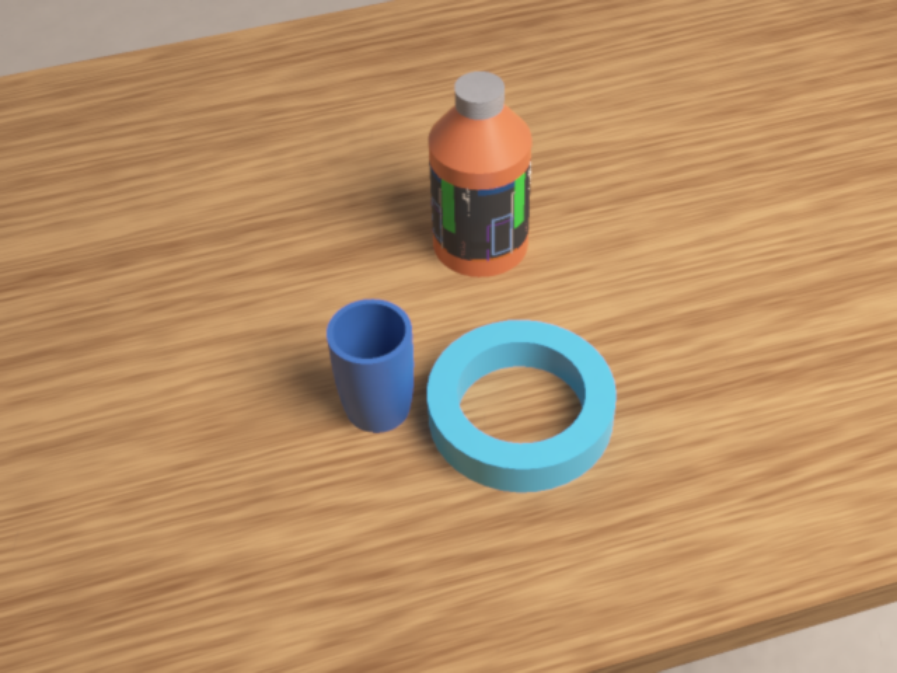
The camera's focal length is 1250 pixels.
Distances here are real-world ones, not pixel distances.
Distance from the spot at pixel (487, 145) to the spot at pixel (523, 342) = 12.2 cm
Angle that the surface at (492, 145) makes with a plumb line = 37°
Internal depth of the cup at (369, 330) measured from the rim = 6.3 cm
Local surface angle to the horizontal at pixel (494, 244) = 90°
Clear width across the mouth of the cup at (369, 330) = 4.1 cm
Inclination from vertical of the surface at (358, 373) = 1°
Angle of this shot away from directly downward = 41°
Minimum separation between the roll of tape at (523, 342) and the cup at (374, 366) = 0.9 cm
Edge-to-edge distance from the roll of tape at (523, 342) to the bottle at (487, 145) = 6.1 cm
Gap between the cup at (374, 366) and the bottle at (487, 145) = 9.7 cm
